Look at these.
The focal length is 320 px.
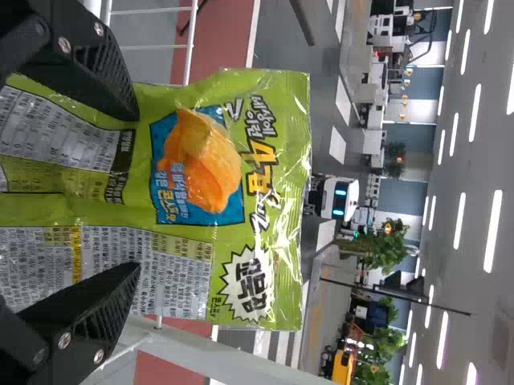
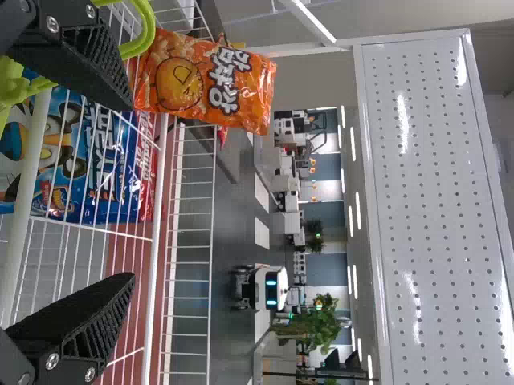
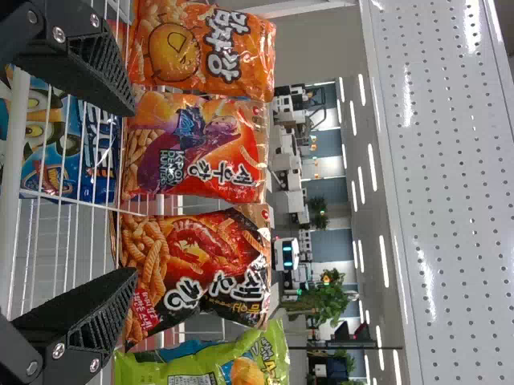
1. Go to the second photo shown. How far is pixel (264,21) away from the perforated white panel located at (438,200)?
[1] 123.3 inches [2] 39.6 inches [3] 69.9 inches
3
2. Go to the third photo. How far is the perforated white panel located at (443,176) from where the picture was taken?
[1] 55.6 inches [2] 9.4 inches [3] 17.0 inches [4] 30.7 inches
3
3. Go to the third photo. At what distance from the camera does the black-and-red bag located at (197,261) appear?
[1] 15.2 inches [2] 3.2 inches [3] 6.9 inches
1
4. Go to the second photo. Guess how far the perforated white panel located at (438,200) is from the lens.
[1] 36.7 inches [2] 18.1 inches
2
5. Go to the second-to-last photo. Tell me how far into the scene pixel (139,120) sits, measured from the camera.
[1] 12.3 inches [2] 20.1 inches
2
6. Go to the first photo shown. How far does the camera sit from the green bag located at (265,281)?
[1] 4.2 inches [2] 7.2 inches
2
